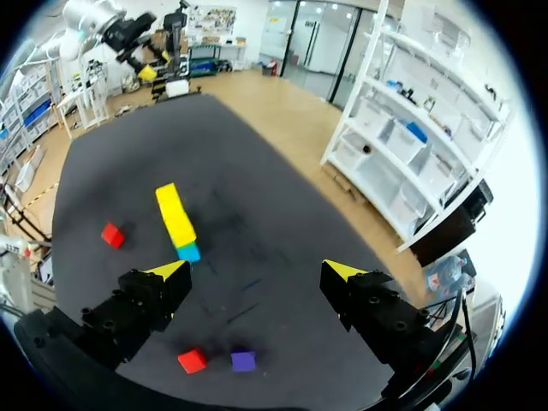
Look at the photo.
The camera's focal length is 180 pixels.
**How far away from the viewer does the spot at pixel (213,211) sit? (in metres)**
0.34 m

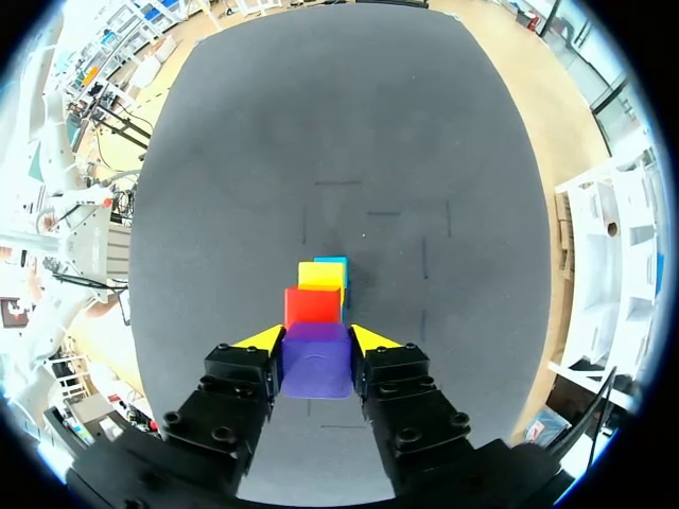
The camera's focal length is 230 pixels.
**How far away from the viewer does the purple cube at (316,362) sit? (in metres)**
0.09 m

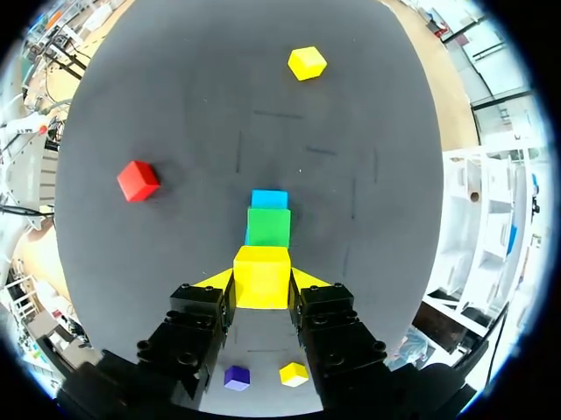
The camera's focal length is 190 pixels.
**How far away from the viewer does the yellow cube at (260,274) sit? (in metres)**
0.09 m

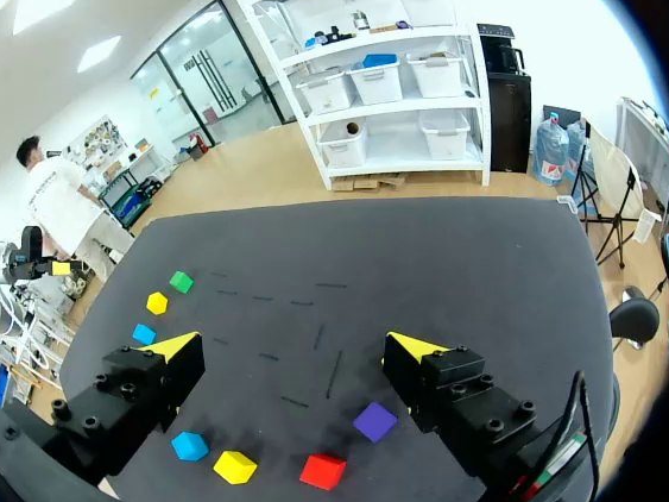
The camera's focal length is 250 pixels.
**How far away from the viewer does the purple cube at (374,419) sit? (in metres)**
0.19 m

